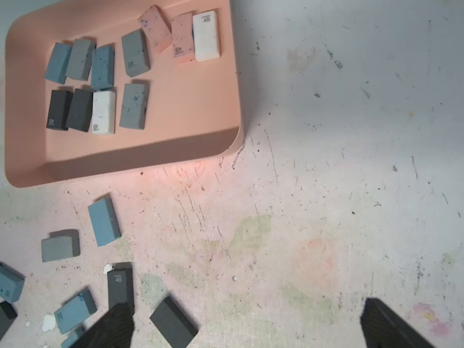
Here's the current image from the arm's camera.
Input: If you sort the white eraser at <206, 43> and the dark grey rectangular rubber eraser at <4, 315> by x ascending, which is at index 0, the white eraser at <206, 43> or the dark grey rectangular rubber eraser at <4, 315>?
Output: the dark grey rectangular rubber eraser
Input: In standard image coordinates, is the x value of the dark grey rectangular rubber eraser at <4, 315> less than half the image width?
Output: yes
